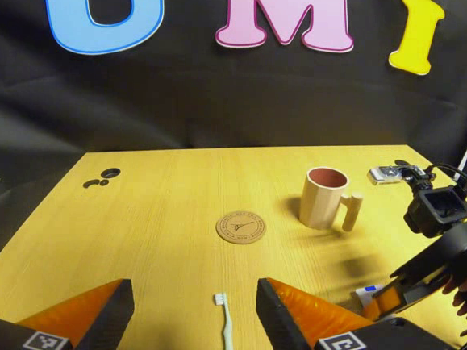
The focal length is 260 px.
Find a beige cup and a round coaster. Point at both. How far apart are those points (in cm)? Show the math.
Beige cup: at (324, 197), depth ≈ 38.6 cm
Round coaster: at (240, 227), depth ≈ 44.3 cm
Gap in the image plane ≈ 14.6 cm
Depth gap = 44.3 - 38.6 = 5.7 cm
Distance = √(gap in the image plane² + depth gap²) = √(14.6² + 5.7²) = 15.7 cm
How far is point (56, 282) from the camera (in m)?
0.324
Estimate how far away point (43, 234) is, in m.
0.424
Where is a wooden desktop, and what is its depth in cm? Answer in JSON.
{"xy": [165, 219], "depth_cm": 47.0}
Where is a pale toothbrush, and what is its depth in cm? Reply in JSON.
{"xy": [229, 344], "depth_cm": 23.7}
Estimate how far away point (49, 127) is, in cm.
63.0
